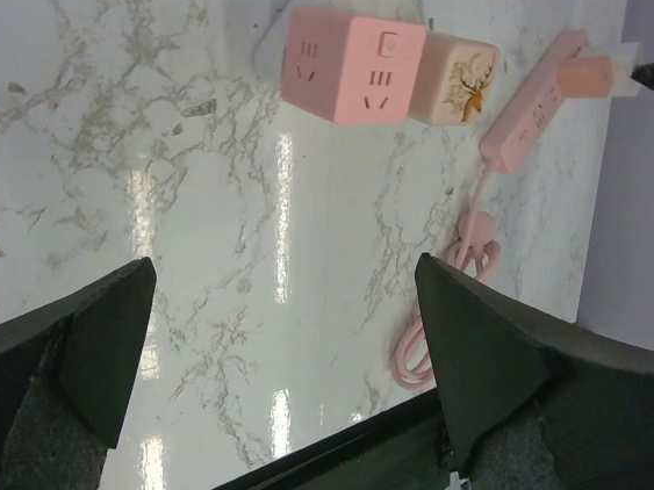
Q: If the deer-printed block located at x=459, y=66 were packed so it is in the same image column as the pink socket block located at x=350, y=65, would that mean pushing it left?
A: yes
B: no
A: A
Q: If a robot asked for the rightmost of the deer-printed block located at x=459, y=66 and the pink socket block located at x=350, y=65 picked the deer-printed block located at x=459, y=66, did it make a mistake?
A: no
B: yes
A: A
